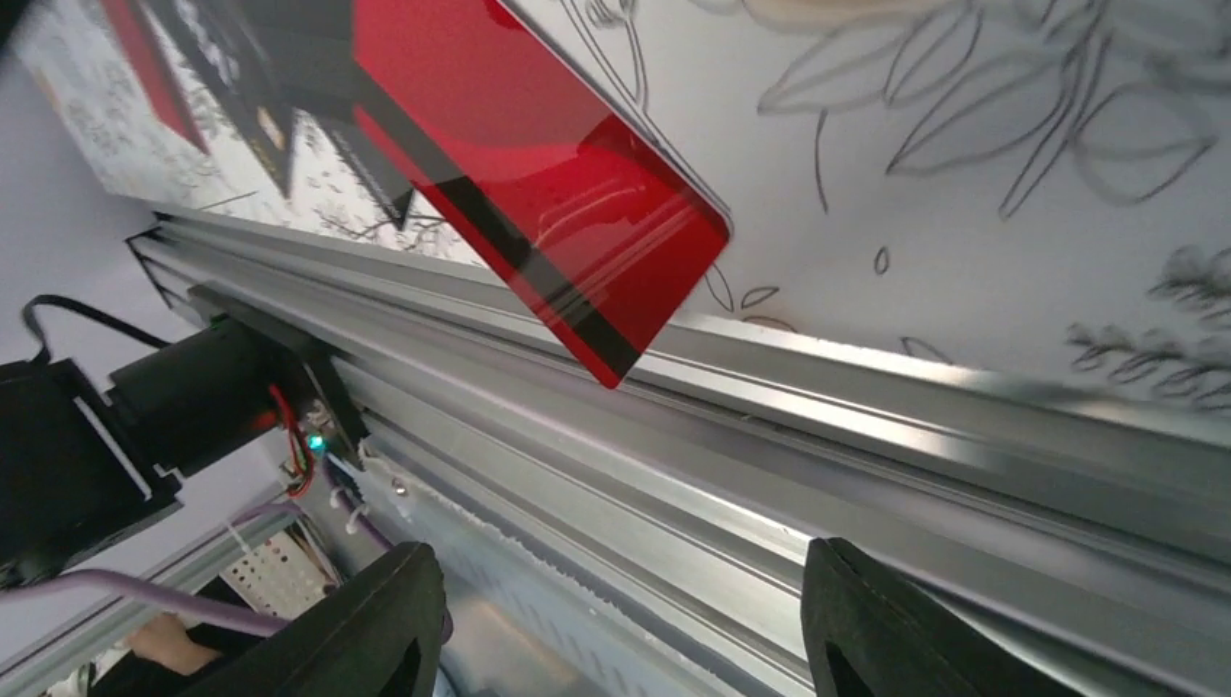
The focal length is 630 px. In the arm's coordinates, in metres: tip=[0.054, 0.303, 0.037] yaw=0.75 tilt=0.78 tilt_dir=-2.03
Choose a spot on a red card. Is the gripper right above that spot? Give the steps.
Red card: pixel (562, 196)
Where the gripper would land: (750, 457)
Offset right in the image: about -0.042 m
Offset up in the image: about 0.039 m
Image right, in the arm's axes = (cos(yaw), sin(yaw)) = (cos(0.75), sin(0.75)) = (0.732, 0.682)
Image up, in the arm's axes = (-sin(yaw), cos(yaw)) = (-0.682, 0.732)
Move = offset right * image right + offset up * image up = -0.042 * (0.732, 0.682) + 0.039 * (-0.682, 0.732) = (-0.057, 0.000) m
Goal = tip + move = (0.054, 0.303) + (-0.057, 0.000) = (-0.003, 0.303) m
Distance to move = sqrt((-0.057)^2 + 0.000^2) = 0.057 m
Lined up (within 0.02 m)? 0.057 >= 0.02, so no
